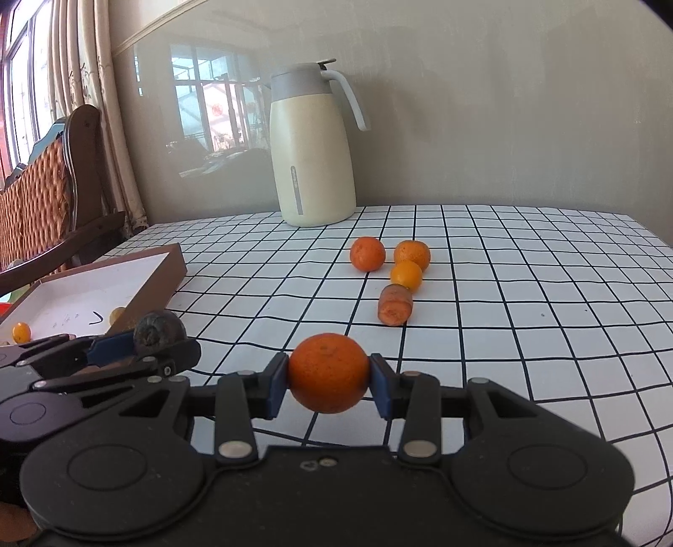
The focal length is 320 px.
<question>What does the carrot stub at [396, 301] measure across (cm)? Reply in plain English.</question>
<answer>Measured across, the carrot stub at [396, 301] comes to 2.8 cm.</answer>
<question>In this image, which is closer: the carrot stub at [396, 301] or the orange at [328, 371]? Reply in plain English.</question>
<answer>Looking at the carrot stub at [396, 301] and the orange at [328, 371], what sits nearer the lens is the orange.</answer>
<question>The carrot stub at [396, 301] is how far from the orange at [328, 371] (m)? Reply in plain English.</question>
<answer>Straight-line distance, the orange at [328, 371] to the carrot stub at [396, 301]: 0.136 m.</answer>
